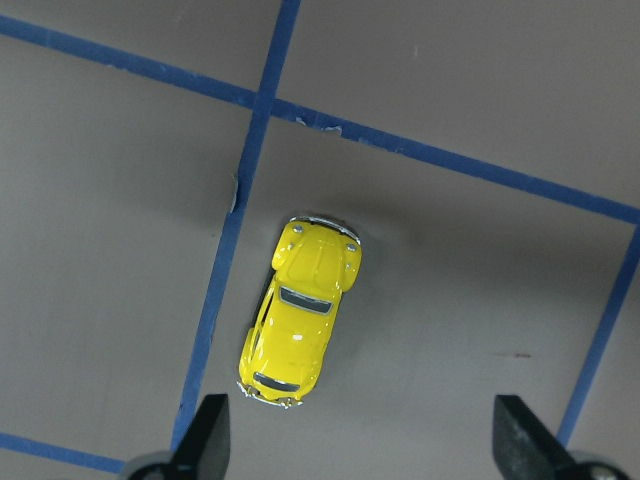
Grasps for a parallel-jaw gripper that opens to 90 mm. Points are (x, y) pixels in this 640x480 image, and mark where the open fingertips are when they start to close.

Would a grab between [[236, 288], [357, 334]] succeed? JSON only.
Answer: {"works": true}

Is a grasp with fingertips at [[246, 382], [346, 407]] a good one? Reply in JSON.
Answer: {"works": false, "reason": "finger_hits_object"}

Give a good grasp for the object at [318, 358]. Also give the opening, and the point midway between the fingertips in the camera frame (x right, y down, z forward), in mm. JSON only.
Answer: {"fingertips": [[244, 294], [346, 326]], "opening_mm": 63, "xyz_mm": [-15, 40, 270]}

